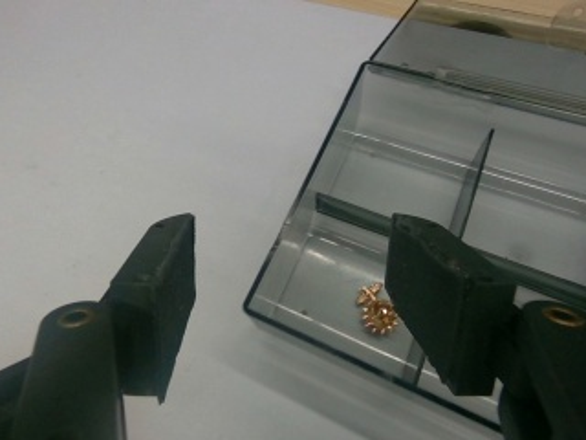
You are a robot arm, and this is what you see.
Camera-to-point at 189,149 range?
22.3 cm
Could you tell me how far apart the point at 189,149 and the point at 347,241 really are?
10.4 cm
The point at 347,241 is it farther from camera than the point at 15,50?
no
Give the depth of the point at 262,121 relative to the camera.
22.8 cm
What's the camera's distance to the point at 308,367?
16.7 cm
